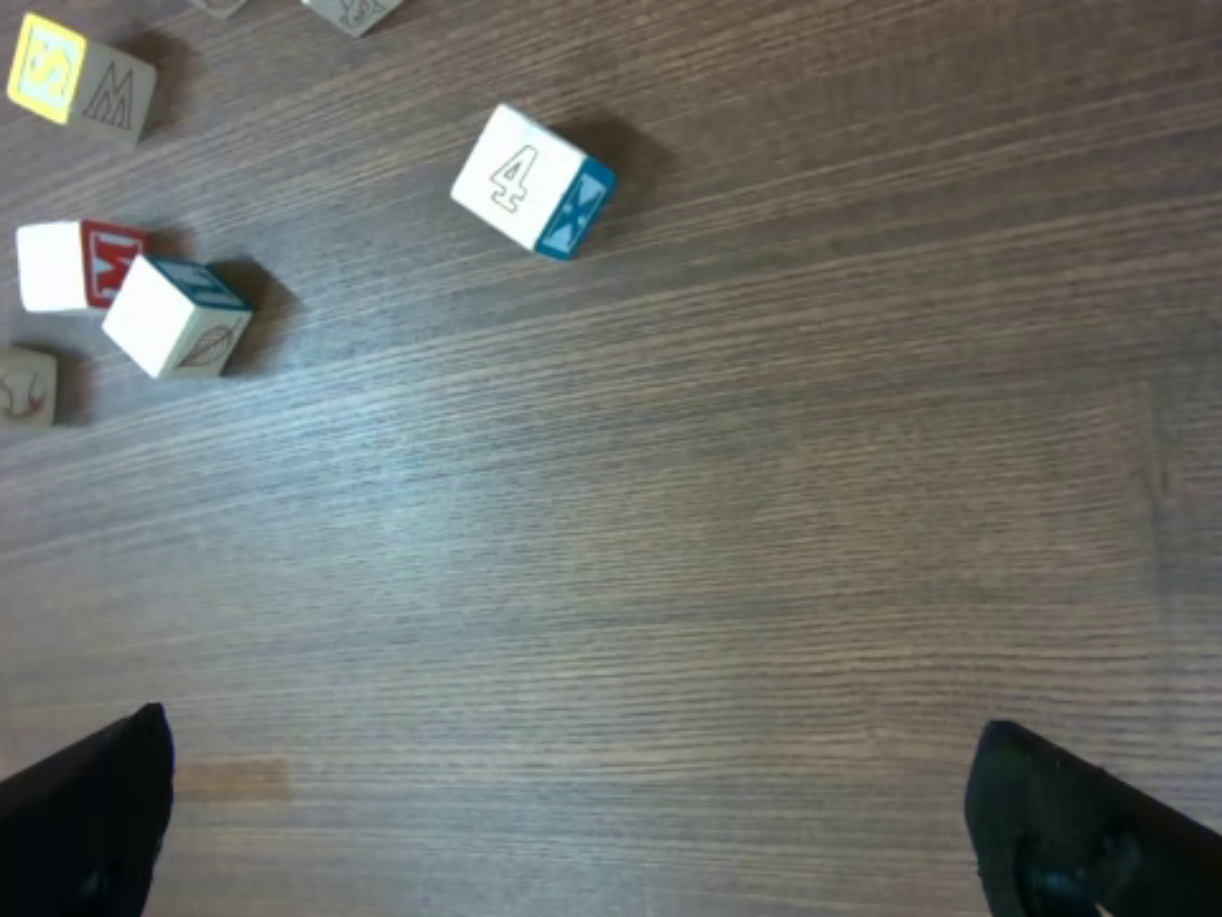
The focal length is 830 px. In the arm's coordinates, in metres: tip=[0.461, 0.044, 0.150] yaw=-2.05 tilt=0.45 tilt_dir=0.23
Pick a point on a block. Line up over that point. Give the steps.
Block: at (535, 187)
Where the gripper would land: (732, 526)
Error right in the picture ~ -0.052 m
Error up in the picture ~ 0.096 m
Picture right, in the arm's axes = (cos(yaw), sin(yaw)) = (cos(-2.05), sin(-2.05)) = (-0.461, -0.887)
Picture up, in the arm's axes = (-sin(yaw), cos(yaw)) = (0.887, -0.461)
Move = error right * picture right + error up * picture up = -0.052 * (-0.461, -0.887) + 0.096 * (0.887, -0.461) = (0.109, 0.002) m
Goal = tip + move = (0.461, 0.044) + (0.109, 0.002) = (0.570, 0.046) m
Length of the move = sqrt(0.109**2 + 0.002**2) = 0.109 m
Already lined up (within 0.02 m)? 0.109 >= 0.02, so no
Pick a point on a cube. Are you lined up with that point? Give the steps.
Cube: at (179, 319)
Where the gripper would land: (732, 526)
Error right in the picture ~ -0.177 m
Error up in the picture ~ 0.063 m
Picture right, in the arm's axes = (cos(yaw), sin(yaw)) = (cos(-2.05), sin(-2.05)) = (-0.461, -0.887)
Picture up, in the arm's axes = (-sin(yaw), cos(yaw)) = (0.887, -0.461)
Move = error right * picture right + error up * picture up = -0.177 * (-0.461, -0.887) + 0.063 * (0.887, -0.461) = (0.137, 0.128) m
Goal = tip + move = (0.461, 0.044) + (0.137, 0.128) = (0.598, 0.172) m
Length of the move = sqrt(0.137**2 + 0.128**2) = 0.187 m
Lined up (within 0.02 m)? 0.187 >= 0.02, so no
